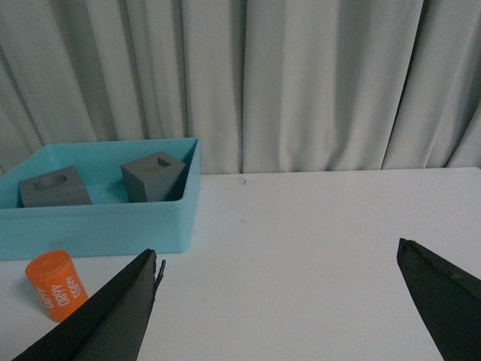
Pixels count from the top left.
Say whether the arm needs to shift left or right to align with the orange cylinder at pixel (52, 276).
left
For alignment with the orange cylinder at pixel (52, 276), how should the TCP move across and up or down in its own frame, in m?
left by 0.230, down by 0.200
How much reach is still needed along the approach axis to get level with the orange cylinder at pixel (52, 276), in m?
0.172
